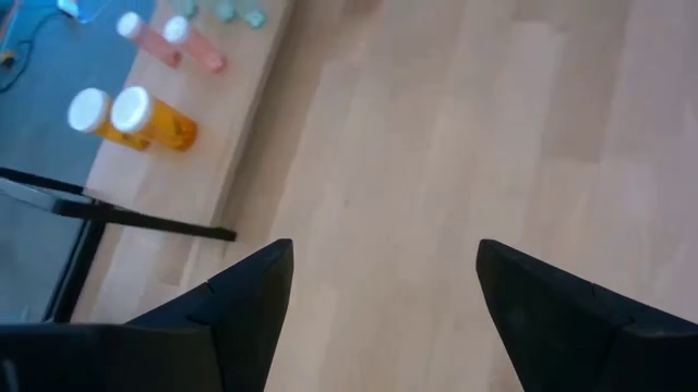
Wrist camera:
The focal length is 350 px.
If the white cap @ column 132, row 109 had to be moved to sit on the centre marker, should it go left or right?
Right.
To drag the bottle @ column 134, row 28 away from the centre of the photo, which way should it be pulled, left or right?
Left.
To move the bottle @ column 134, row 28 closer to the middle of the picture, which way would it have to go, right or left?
Right.
